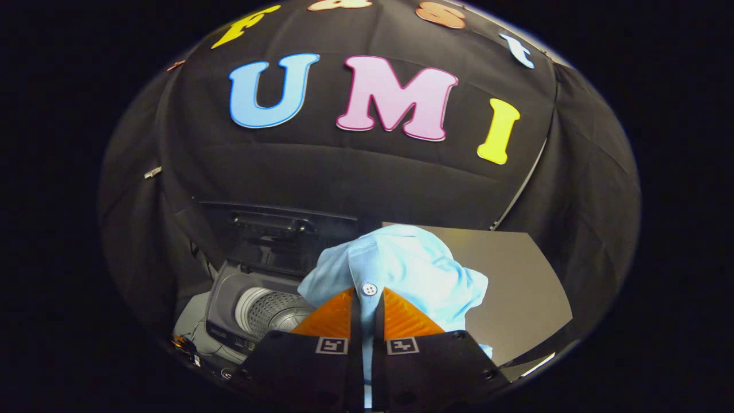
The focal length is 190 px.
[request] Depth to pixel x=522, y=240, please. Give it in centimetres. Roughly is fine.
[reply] Maybe 34 centimetres.
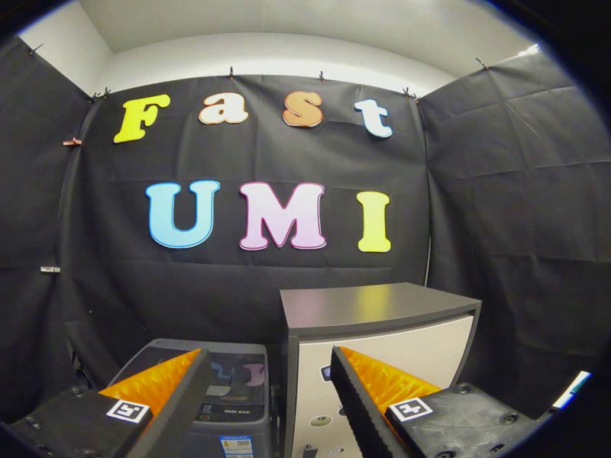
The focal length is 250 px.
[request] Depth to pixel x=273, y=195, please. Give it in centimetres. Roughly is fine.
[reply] Maybe 102 centimetres.
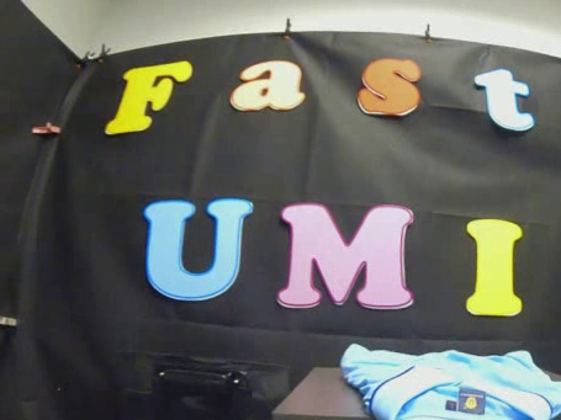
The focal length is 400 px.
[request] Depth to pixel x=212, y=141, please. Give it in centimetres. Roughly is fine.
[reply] Maybe 122 centimetres.
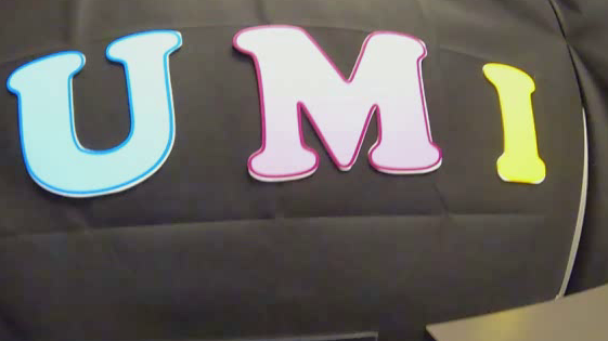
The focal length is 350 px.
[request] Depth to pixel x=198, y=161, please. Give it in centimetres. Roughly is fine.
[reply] Maybe 55 centimetres.
